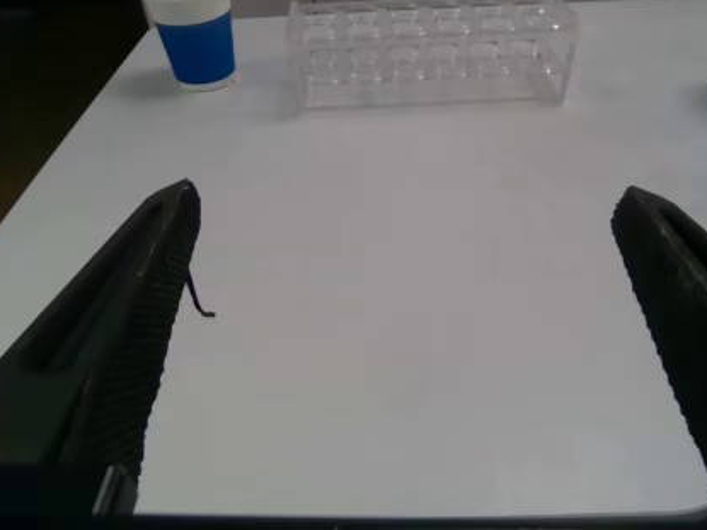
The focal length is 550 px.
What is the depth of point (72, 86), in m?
2.326
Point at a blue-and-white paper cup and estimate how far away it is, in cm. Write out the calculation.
Location: (191, 17)
Edges: (160, 34), (231, 29)
Span in the image = √((231 - 160)² + (34 - 29)²) = 71 px
Real span ≈ 6.4 cm
Distance from the camera = focal length × real span / span in the image = 550 × 6.4 / 71 = 49.6 cm
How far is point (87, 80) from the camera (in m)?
2.360
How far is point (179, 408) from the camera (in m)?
0.278
